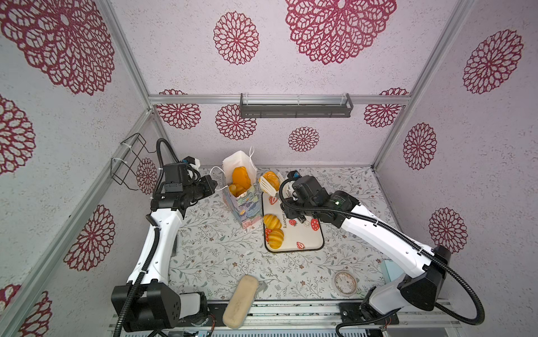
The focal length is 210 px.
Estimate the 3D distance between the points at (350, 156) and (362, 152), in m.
0.067
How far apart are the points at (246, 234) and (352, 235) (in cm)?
49.0
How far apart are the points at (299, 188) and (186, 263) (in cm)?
62.8
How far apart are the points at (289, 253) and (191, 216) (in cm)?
50.9
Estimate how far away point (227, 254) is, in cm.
90.9
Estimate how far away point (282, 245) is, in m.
0.933
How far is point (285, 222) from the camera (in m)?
1.004
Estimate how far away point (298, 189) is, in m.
0.559
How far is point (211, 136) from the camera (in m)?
1.123
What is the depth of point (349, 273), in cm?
83.7
